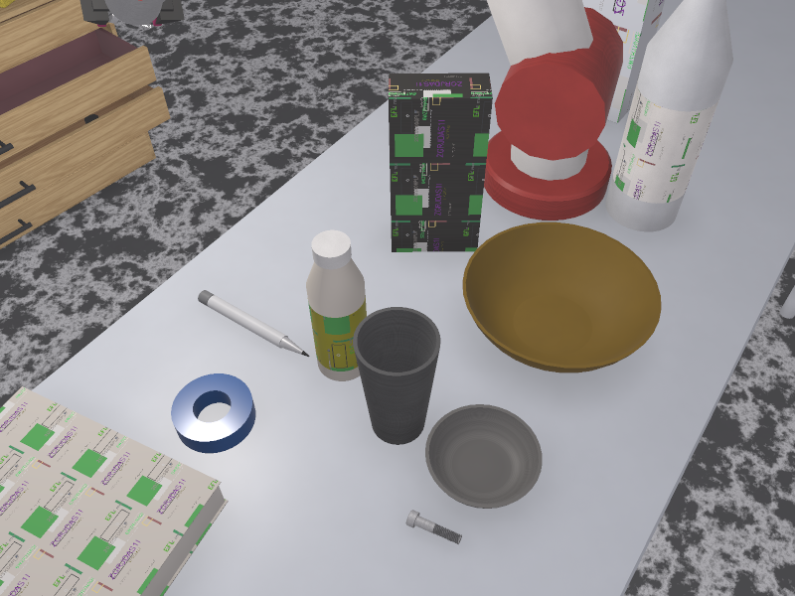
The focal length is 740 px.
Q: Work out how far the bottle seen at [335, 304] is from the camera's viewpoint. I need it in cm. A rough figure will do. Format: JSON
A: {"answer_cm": 58}
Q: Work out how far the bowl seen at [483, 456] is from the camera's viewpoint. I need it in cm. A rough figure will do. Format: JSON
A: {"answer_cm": 61}
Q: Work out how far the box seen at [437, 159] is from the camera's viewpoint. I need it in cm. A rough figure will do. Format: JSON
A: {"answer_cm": 68}
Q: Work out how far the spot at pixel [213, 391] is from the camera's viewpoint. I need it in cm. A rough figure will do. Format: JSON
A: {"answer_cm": 64}
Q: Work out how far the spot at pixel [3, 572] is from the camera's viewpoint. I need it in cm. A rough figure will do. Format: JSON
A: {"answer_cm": 52}
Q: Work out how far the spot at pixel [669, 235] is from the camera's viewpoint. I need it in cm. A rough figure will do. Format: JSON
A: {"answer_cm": 78}
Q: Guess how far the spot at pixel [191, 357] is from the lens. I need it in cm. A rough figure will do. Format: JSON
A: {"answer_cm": 68}
